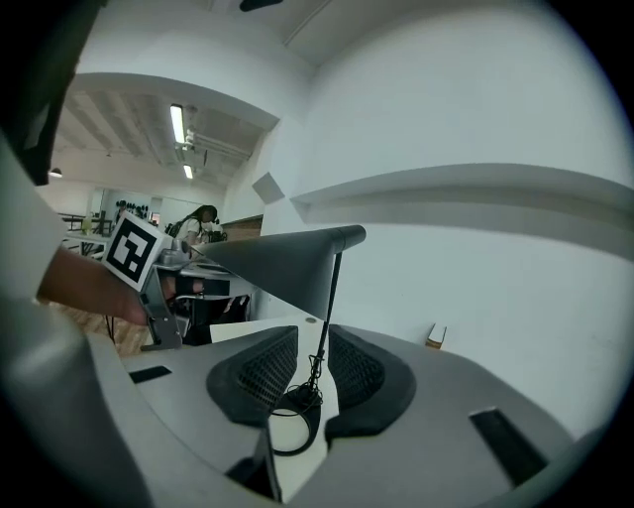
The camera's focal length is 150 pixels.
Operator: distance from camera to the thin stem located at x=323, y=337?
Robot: 30.1cm.
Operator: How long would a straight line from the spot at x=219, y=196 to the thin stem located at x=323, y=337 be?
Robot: 697.5cm.
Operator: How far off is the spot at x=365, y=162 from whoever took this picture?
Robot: 55.7cm.
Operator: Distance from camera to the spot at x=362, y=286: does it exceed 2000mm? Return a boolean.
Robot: False
